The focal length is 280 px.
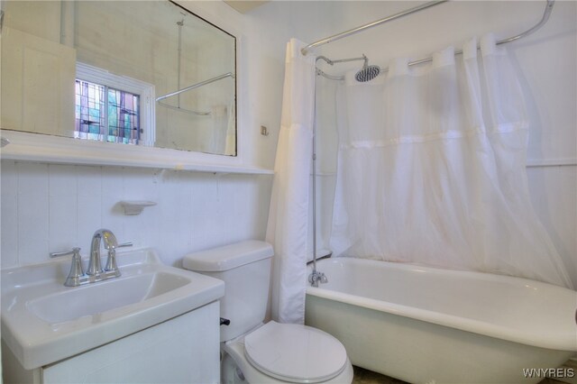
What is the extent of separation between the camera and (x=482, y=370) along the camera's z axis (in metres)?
1.22

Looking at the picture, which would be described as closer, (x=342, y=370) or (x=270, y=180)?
(x=342, y=370)

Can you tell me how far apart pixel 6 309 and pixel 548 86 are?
2.71m

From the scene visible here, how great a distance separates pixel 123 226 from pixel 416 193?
5.75ft

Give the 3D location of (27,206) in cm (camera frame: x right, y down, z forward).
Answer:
(-86, 5, 94)

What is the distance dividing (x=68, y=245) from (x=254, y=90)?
1.27 meters

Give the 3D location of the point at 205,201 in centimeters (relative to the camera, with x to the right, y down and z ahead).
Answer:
(-43, 5, 147)

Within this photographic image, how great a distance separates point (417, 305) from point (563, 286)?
77 centimetres

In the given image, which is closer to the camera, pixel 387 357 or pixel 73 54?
pixel 73 54

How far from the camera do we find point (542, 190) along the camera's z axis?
5.74 feet

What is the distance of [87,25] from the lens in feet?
3.65

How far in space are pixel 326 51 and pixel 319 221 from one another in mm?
1509

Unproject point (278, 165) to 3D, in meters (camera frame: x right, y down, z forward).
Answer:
(-0.06, -0.16, 1.75)

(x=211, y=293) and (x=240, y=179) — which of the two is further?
(x=240, y=179)

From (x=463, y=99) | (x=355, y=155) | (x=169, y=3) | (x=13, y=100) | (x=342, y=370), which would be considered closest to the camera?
(x=13, y=100)

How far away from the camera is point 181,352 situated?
0.85 m

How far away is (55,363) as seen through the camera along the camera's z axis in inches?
24.3

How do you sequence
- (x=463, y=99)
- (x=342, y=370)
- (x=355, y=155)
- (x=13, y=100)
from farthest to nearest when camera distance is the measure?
(x=355, y=155), (x=463, y=99), (x=342, y=370), (x=13, y=100)

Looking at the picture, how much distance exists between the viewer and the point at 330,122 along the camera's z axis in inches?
98.0

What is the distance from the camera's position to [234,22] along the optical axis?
5.46 ft

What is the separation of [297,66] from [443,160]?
43.9 inches

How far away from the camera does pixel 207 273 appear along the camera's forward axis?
4.11 feet

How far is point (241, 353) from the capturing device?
49.3 inches
